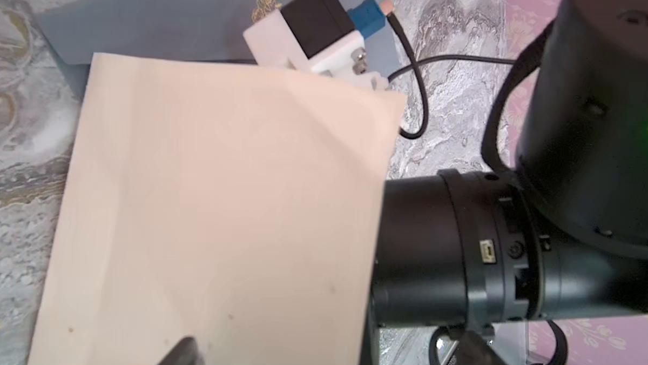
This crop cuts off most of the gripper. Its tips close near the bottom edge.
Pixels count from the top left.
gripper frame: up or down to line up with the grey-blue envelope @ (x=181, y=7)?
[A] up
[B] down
[A] up
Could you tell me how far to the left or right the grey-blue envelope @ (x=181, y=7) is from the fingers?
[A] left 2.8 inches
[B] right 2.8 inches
[A] left 2.8 inches
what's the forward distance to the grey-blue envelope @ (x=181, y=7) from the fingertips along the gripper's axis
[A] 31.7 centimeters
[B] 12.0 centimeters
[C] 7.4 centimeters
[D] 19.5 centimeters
[B] 12.0 centimeters
